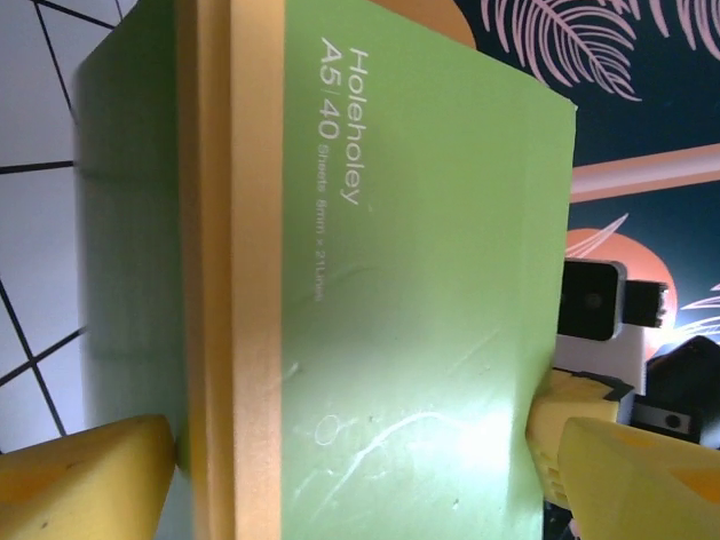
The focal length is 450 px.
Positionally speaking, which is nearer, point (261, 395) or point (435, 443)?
point (261, 395)

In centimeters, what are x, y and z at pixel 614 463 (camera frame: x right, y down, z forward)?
(4.3, 3.3, 7.6)

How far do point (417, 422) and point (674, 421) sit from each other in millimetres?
171

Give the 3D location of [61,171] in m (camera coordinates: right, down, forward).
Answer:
(-0.188, -0.062, 0.283)

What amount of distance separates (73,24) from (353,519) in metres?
0.37

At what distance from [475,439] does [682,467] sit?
7.4 cm

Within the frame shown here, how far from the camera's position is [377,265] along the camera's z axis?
0.10 meters

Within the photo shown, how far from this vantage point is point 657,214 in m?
0.55

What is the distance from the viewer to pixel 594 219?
0.55 metres

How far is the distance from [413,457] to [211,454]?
0.06m

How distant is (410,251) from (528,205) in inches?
2.42

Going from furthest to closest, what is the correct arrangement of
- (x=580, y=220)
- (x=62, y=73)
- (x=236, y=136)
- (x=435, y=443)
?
1. (x=580, y=220)
2. (x=62, y=73)
3. (x=435, y=443)
4. (x=236, y=136)

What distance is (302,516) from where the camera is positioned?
90 millimetres

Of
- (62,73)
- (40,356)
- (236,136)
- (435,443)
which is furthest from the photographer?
(62,73)

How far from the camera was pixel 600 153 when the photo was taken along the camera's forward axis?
53.2 centimetres

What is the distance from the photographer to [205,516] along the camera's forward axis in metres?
0.08

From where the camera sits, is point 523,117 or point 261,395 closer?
point 261,395

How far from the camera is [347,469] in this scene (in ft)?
0.32

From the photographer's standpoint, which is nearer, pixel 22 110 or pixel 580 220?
pixel 22 110

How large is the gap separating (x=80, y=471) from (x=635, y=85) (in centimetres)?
61.5

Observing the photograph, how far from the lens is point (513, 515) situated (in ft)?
0.55

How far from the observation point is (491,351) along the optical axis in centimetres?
14.0

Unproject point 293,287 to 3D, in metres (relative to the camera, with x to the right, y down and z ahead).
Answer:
(-0.012, 0.003, 0.083)
